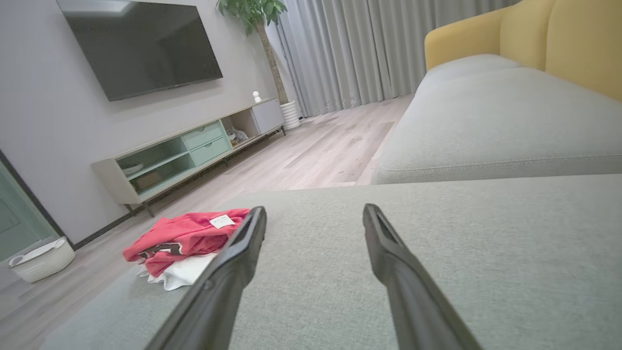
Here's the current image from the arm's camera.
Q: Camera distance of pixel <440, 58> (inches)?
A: 89.8 in.
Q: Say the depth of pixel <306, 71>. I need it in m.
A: 3.695 m.
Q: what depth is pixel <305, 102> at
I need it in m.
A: 3.939 m.
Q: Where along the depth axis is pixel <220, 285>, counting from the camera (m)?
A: 0.071 m.
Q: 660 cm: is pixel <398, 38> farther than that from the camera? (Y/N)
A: N.
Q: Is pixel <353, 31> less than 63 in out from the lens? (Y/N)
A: N.
